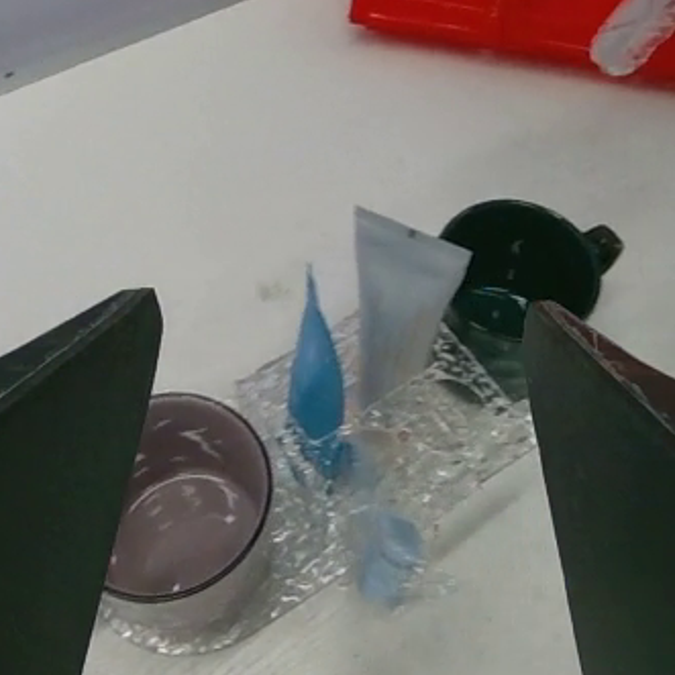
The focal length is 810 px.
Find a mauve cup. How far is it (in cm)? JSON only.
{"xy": [190, 559], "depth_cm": 39.2}
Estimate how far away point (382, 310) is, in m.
0.351
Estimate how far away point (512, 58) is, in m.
0.648
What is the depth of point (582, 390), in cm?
11.0
